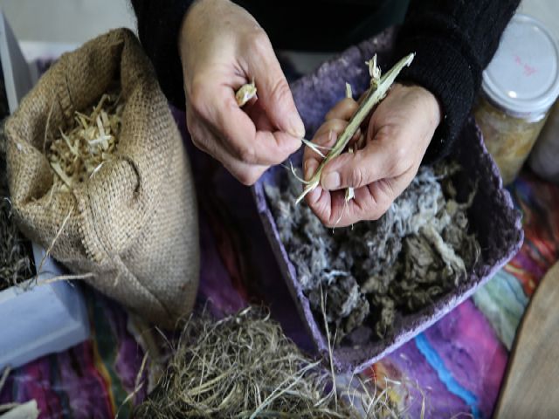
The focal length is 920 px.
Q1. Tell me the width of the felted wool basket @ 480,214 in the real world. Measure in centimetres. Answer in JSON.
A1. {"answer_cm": 25.0}

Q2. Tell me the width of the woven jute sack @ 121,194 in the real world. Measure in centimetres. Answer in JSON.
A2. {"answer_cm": 17.6}

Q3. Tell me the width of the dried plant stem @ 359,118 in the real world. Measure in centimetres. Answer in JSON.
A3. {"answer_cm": 1.1}

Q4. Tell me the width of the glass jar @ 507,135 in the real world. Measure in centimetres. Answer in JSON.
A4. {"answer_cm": 8.9}

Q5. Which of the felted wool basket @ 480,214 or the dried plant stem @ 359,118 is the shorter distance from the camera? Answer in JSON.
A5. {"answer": "dried plant stem"}

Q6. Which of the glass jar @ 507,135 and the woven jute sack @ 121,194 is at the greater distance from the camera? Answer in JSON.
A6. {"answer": "glass jar"}

